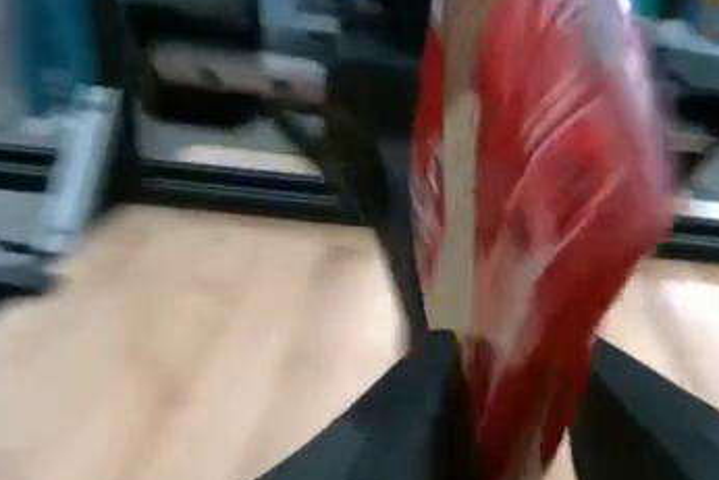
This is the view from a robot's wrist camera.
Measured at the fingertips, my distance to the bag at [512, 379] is 0.9in.
